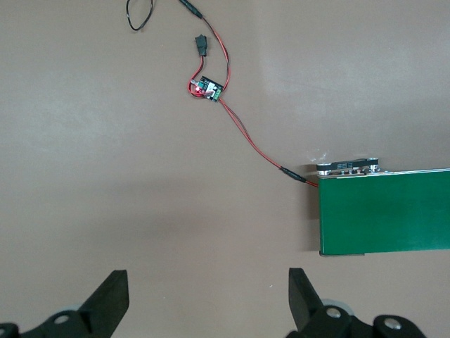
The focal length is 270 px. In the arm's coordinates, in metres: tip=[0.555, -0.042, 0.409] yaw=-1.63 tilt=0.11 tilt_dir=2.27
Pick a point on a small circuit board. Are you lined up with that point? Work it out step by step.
Small circuit board: at (209, 87)
Where the gripper would land: (237, 169)
Offset right in the image ≈ -0.054 m
Offset up in the image ≈ 0.167 m
Image right, in the arm's axes = (cos(yaw), sin(yaw)) = (cos(-1.63), sin(-1.63)) = (-0.059, -0.998)
Image up, in the arm's axes = (-sin(yaw), cos(yaw)) = (0.998, -0.059)
Move = offset right · image right + offset up · image up = -0.054 · (-0.059, -0.998) + 0.167 · (0.998, -0.059) = (0.170, 0.044) m
New position = tip + move = (0.555, -0.042) + (0.170, 0.044) = (0.725, 0.002) m
Distance to move = √(0.170² + 0.044²) = 0.176 m
Lined up (within 0.02 m)? 0.176 ≥ 0.02, so no
